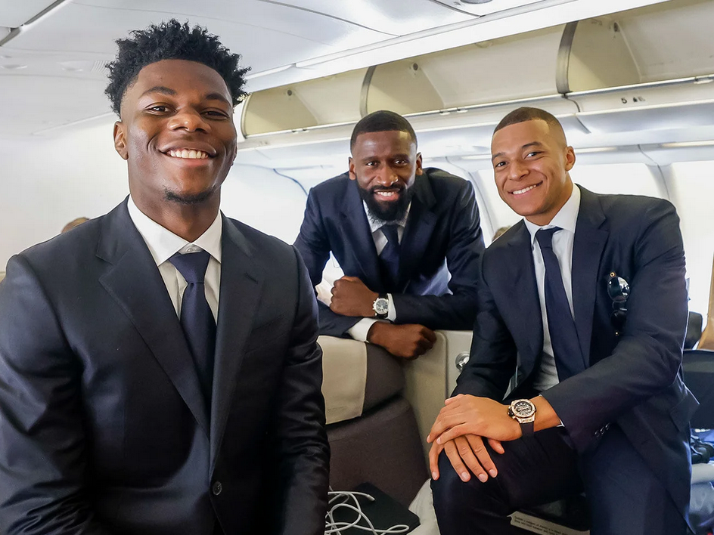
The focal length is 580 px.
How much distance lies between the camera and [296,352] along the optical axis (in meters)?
1.66

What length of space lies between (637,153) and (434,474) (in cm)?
469

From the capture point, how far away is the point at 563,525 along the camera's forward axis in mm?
2210

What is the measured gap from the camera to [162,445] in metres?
1.38

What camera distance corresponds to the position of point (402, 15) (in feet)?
9.34

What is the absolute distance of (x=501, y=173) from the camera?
231cm

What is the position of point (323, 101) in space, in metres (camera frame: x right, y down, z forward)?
(-0.39, -1.90, 6.64)

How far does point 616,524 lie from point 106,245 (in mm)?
1774

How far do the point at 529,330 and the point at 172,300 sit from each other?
1337mm

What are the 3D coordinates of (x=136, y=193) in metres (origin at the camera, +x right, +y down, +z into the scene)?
(-0.56, -0.19, 1.46)

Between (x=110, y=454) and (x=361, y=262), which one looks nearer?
(x=110, y=454)

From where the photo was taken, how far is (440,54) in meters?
5.10

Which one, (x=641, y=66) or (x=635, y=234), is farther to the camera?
(x=641, y=66)

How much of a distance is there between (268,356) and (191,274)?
0.97 ft

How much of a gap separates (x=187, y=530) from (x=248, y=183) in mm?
7701

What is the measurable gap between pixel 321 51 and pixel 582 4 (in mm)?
1524

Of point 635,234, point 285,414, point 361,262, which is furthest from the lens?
point 361,262

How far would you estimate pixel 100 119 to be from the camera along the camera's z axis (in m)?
5.73

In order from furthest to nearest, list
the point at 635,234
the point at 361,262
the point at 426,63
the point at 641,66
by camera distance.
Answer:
the point at 426,63 → the point at 641,66 → the point at 361,262 → the point at 635,234

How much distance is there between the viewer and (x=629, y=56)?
435 cm

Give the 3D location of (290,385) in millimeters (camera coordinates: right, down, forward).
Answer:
(-191, 335, 1652)

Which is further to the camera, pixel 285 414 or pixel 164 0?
pixel 164 0

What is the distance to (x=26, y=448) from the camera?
1.23 m
